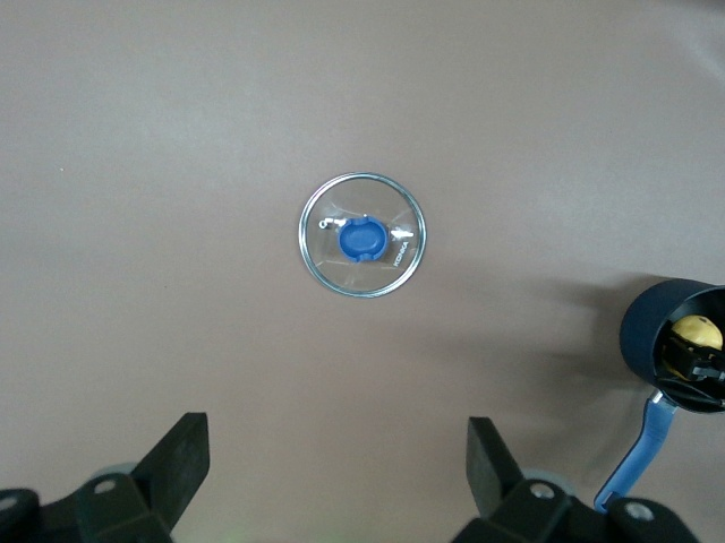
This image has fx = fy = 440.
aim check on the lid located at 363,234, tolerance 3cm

No

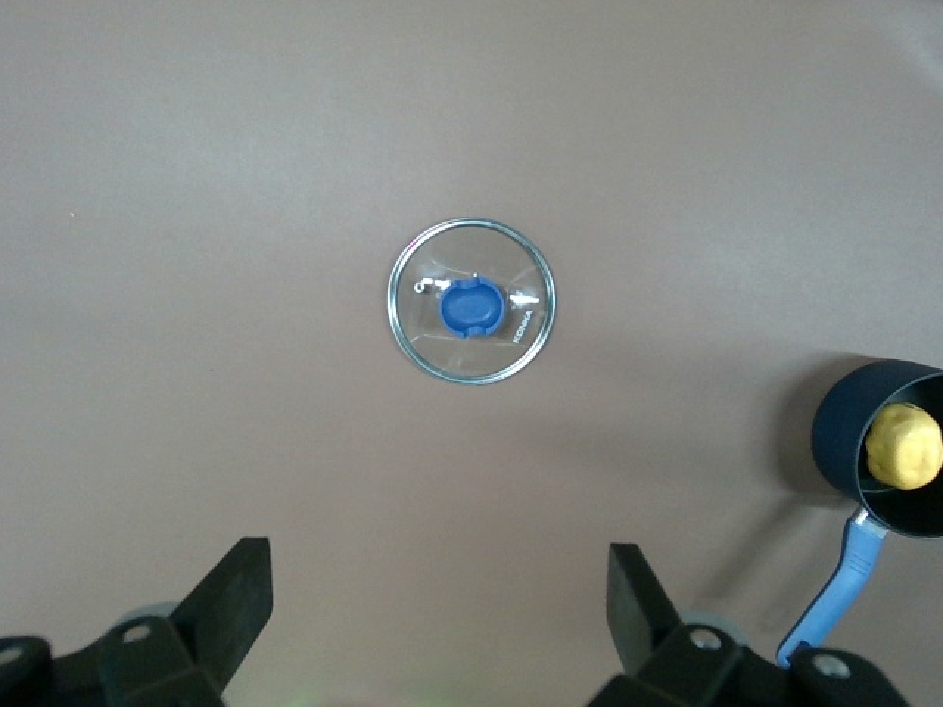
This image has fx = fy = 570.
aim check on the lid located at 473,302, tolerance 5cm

No

